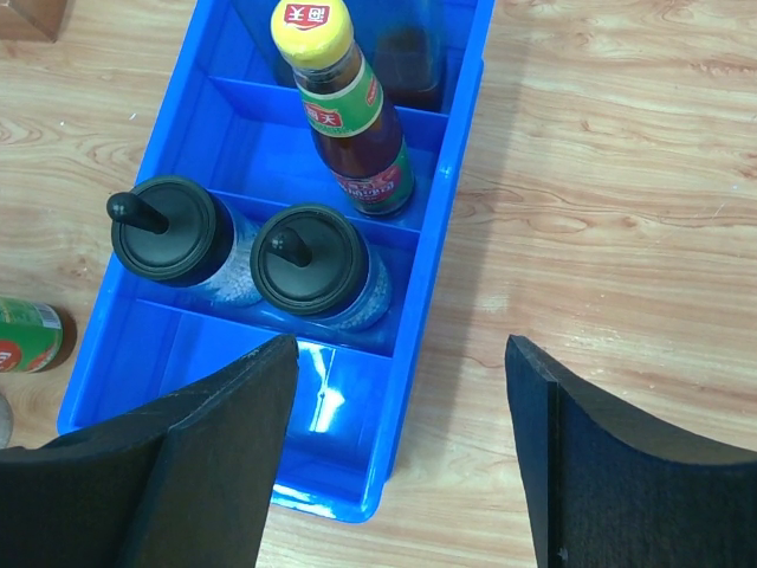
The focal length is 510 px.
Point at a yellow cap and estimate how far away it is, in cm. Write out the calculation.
Position in the image: (311, 24)
Edges: (272, 34), (353, 34)
Apparent size = 353 − 272 = 81 px
Actual size ≈ 3.3 cm
Depth = focal length × actual size ÷ apparent size = 510 × 3.3 ÷ 81 = 20.8 cm
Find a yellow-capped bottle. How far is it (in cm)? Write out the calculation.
Position in the image: (349, 107)
Edges: (307, 119), (382, 89)
Apparent size = √((382 − 307)² + (119 − 89)²) = 81 px
Actual size ≈ 4.1 cm
Depth = focal length × actual size ÷ apparent size = 510 × 4.1 ÷ 81 = 25.8 cm
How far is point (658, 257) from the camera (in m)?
0.372
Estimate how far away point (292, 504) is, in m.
0.281
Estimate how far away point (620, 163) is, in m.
0.388
